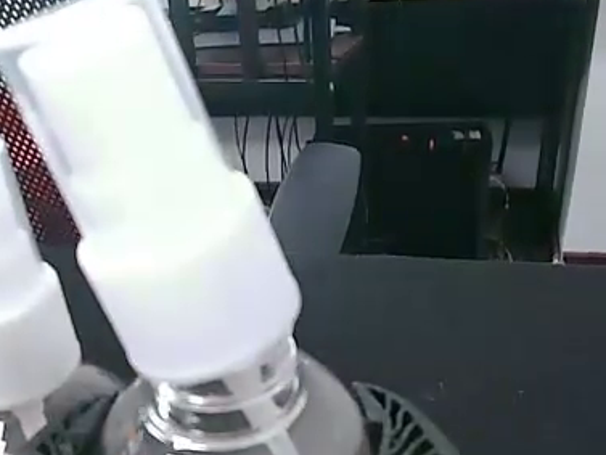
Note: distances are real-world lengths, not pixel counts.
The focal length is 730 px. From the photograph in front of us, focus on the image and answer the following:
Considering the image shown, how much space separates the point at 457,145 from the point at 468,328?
4.268 feet

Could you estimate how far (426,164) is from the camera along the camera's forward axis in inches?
62.50

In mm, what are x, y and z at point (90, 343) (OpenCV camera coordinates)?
(-88, 48, 296)

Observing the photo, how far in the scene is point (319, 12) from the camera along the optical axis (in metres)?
1.127

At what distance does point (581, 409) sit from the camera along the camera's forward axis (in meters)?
0.247

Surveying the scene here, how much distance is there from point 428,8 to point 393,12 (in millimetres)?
72

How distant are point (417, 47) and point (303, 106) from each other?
1.551 ft

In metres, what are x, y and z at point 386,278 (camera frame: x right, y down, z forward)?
(0.037, 0.023, 0.325)

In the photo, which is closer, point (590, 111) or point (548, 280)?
point (548, 280)

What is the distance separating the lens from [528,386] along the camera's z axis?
0.258 metres

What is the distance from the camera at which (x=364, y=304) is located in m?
0.307

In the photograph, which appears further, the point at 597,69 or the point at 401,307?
the point at 597,69

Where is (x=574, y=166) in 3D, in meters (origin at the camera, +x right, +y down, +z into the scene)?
(0.583, -0.129, 1.617)

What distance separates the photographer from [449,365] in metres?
0.271

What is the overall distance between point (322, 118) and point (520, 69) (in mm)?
576

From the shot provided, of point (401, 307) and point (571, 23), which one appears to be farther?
point (571, 23)

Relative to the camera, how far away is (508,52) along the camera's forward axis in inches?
61.09

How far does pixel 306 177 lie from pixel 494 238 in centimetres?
104.0

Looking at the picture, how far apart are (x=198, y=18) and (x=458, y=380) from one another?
1.159m

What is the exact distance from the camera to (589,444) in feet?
0.764

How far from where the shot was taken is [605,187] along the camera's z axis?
1621mm
